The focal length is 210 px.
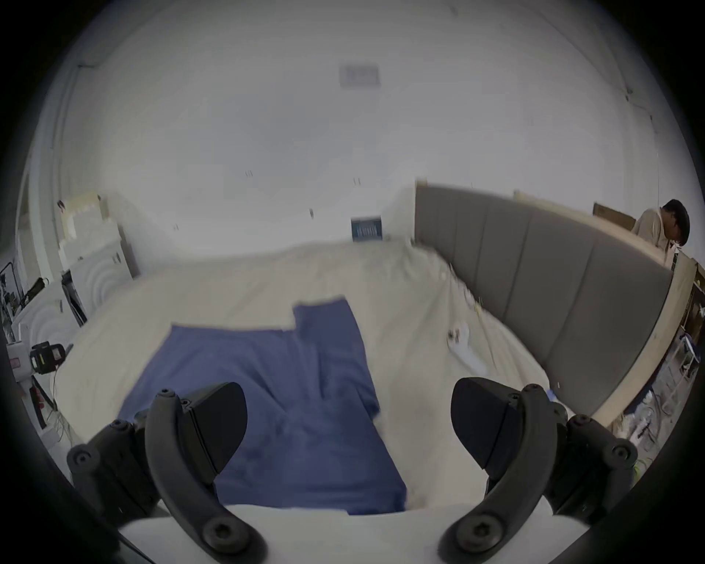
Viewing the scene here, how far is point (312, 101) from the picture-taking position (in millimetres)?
840

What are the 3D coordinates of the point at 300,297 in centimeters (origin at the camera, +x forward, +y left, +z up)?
(65.9, 16.8, -4.7)

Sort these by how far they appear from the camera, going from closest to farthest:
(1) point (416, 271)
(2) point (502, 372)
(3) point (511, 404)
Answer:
(3) point (511, 404)
(2) point (502, 372)
(1) point (416, 271)

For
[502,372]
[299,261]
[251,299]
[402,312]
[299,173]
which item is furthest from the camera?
[299,173]

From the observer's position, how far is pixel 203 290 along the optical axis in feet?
2.462

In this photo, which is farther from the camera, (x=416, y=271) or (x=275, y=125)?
(x=275, y=125)

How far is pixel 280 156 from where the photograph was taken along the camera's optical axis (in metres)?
0.977

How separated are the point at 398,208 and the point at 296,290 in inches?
31.81

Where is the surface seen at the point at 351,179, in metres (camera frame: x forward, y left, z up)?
(1.073, 0.008, 0.578)

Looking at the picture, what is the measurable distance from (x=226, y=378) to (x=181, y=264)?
49.90 inches

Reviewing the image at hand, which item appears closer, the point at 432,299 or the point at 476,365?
the point at 476,365

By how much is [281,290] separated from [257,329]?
0.211 m

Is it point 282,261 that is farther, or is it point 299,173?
point 299,173

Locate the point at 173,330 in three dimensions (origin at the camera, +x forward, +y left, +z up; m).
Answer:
(0.509, 0.589, -0.158)

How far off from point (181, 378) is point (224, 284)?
500mm

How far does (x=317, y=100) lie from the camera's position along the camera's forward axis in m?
0.838

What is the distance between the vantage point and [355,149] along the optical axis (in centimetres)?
99.7

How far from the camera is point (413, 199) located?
1146 mm

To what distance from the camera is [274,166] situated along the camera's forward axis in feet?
3.279

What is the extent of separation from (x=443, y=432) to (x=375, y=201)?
3.713 ft

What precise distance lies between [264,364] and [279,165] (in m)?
1.038

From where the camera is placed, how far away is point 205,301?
67.1 centimetres

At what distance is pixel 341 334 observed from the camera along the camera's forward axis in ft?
1.605
